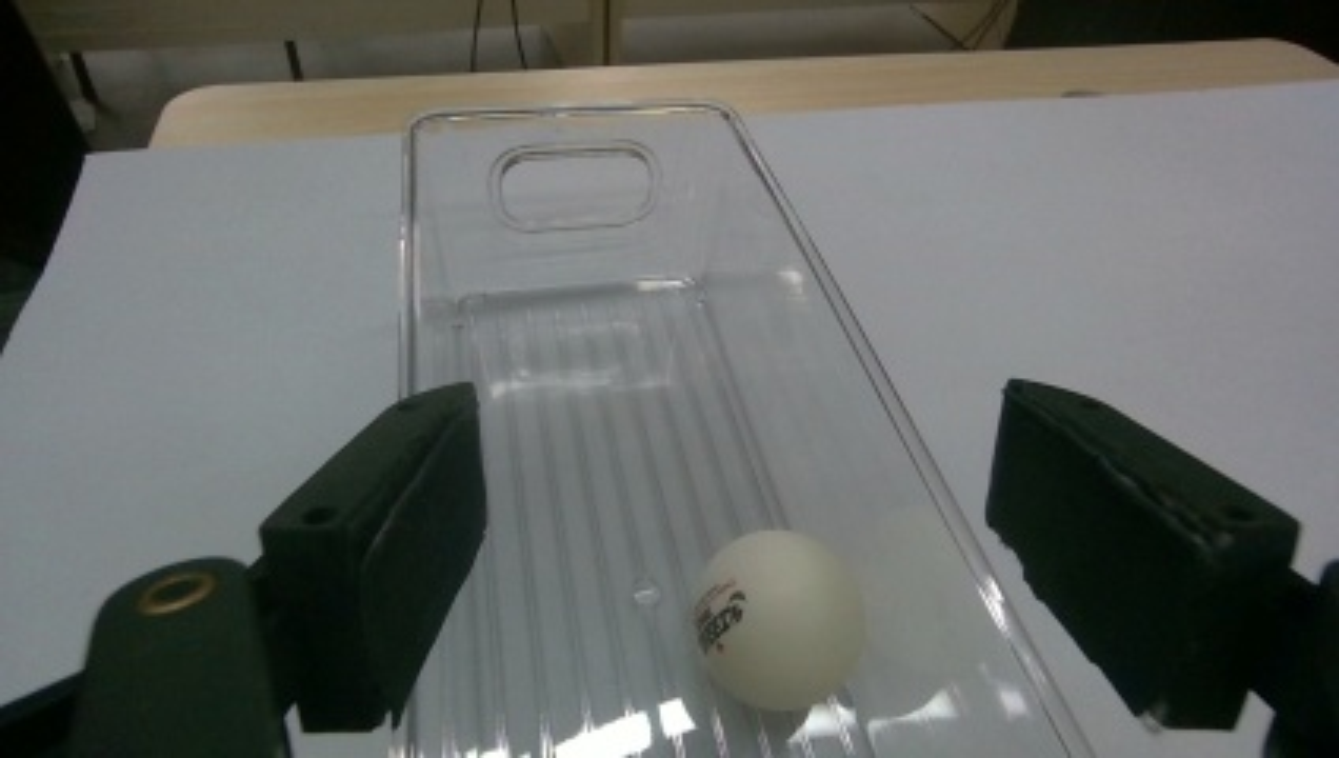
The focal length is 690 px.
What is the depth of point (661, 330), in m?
0.253
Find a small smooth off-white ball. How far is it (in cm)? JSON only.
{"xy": [778, 611], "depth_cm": 14.7}
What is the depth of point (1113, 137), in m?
0.369
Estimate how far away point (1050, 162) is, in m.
0.348
